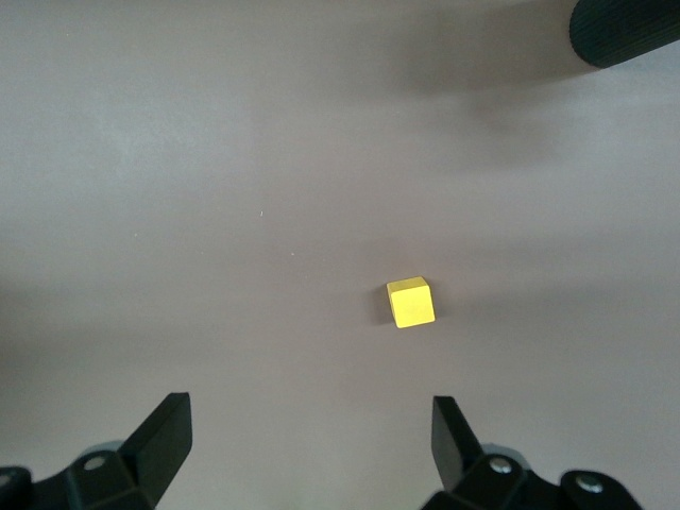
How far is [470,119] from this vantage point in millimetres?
522

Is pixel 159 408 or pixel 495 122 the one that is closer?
pixel 159 408

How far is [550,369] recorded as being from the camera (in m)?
0.592

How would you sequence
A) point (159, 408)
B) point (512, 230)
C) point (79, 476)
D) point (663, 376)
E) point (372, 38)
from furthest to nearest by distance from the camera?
point (663, 376) → point (512, 230) → point (372, 38) → point (159, 408) → point (79, 476)

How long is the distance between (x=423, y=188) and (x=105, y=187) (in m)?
0.418

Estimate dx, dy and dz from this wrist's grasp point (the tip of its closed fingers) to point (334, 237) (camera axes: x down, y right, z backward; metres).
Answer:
(-0.085, -0.001, -0.389)

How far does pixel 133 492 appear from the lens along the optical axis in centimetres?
9.7

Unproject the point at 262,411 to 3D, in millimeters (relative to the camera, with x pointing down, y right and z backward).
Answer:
(229, -118, -606)

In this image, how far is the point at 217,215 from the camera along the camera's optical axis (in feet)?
1.792

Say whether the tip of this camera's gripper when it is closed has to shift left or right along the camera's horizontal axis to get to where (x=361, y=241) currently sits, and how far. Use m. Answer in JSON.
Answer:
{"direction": "right", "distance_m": 0.036}

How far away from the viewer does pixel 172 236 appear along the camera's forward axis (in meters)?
0.552

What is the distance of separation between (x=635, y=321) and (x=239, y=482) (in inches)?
24.93

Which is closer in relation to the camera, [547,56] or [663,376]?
[547,56]

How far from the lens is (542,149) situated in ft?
1.735

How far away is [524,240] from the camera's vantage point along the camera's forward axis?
55.3cm

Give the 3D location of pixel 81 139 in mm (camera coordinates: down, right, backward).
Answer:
(-151, -337, -526)

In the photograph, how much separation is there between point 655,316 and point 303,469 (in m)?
0.559

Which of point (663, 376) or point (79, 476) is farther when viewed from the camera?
point (663, 376)

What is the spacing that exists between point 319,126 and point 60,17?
1.113 feet

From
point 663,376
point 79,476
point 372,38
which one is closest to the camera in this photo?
point 79,476

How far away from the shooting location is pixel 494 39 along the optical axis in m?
0.502

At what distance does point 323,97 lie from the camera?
1.692 ft

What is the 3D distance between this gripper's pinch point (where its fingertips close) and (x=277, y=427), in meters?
0.497

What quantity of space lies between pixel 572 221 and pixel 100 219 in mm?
632

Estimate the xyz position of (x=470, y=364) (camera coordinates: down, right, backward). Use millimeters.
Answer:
(156, 184, -591)

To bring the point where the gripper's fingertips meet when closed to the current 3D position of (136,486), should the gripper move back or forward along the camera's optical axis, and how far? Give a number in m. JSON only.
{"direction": "back", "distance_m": 0.052}

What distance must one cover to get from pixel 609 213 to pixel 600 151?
0.083 m
